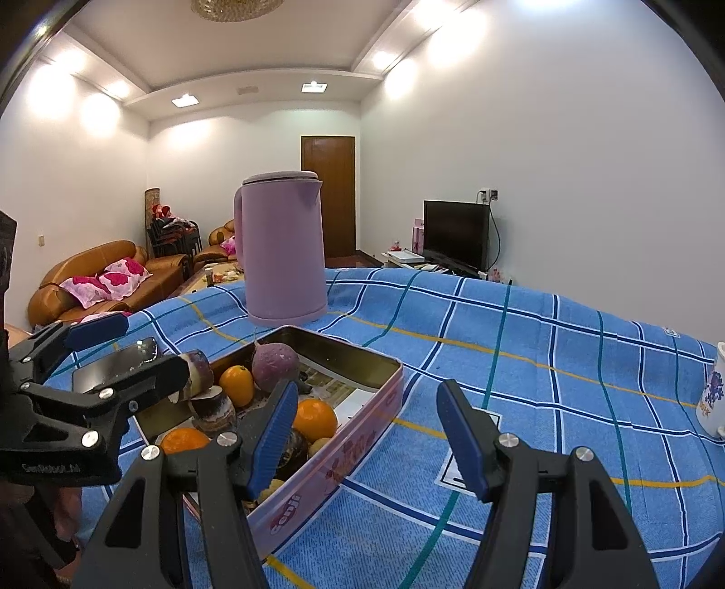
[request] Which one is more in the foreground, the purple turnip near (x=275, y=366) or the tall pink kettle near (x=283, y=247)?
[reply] purple turnip
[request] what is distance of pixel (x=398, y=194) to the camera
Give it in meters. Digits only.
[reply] 2.98
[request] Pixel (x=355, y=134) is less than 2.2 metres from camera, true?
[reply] No
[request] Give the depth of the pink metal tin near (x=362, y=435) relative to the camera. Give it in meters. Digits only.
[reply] 0.19
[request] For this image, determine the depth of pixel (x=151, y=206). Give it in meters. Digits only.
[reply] 3.15
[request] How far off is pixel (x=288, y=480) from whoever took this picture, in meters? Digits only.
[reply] 0.12
